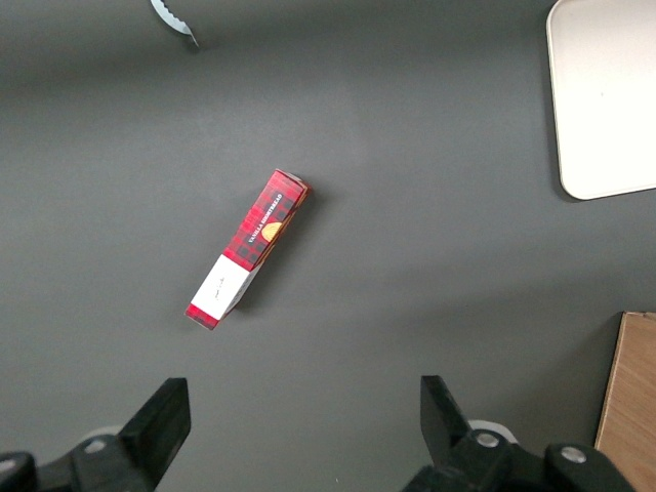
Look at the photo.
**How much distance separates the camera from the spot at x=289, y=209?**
47.5cm

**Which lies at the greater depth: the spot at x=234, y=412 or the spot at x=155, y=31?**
the spot at x=234, y=412

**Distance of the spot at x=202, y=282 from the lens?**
55.4cm

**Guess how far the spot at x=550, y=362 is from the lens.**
58.6cm

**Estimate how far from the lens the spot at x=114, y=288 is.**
58.1cm

